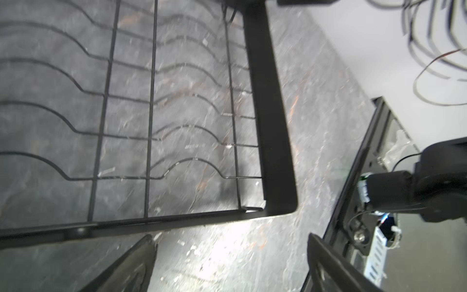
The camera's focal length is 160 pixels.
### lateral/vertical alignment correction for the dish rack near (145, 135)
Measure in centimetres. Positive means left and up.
9.1, 2.2

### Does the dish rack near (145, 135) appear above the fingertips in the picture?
yes

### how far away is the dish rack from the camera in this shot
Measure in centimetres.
17.0

